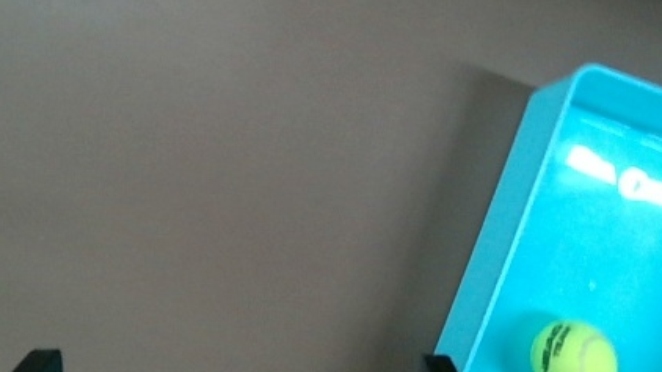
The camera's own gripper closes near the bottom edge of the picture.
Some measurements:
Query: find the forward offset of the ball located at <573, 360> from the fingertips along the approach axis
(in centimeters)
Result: 30.0 cm
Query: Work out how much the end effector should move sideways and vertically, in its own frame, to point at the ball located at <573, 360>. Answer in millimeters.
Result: Right: 243 mm, then down: 146 mm
